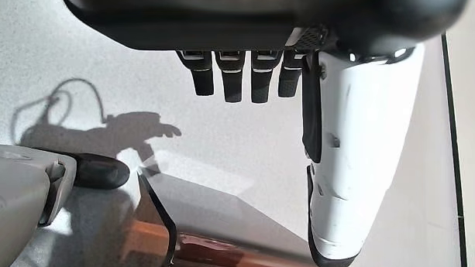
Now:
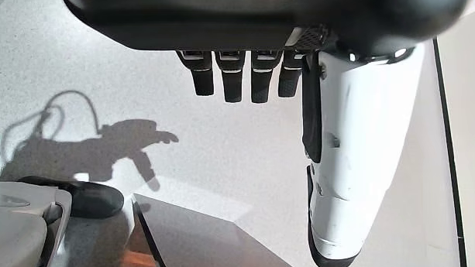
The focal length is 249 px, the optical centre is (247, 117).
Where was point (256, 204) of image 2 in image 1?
[259, 180]
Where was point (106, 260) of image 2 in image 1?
[114, 229]
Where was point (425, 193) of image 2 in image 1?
[427, 173]
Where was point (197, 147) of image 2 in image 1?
[200, 123]
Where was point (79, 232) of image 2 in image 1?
[86, 202]
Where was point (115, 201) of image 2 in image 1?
[121, 173]
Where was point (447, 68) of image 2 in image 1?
[453, 49]
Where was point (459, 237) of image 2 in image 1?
[459, 217]
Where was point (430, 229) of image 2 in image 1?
[430, 208]
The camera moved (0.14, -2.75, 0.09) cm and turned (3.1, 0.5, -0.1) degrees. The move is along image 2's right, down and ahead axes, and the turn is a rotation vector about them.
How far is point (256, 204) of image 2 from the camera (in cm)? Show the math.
Same point in image 1: (259, 180)
Lens distortion: small
Without the rotation = (259, 180) rotated by (-3.1, -0.5, 0.1) degrees = (257, 195)
Shift in y = 195 - 204 = -9 px, too small to triangulate
Depth by eye ~ 71.7 cm
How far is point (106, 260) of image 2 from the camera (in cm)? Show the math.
Same point in image 1: (114, 229)
Lens distortion: small
Without the rotation = (114, 229) rotated by (-3.1, -0.5, 0.1) degrees = (107, 246)
Shift in y = 246 - 260 = -14 px
Pixels from centre = 246 - 117 = 129 px
Depth = (focal length * move down - pixels from centre * move ahead) / shift = (249 * (-2.75) - 129 * 0.09) / (-14) = (-684.75 - 11.61) / (-14) = -696.36 / (-14) = 49.7 cm
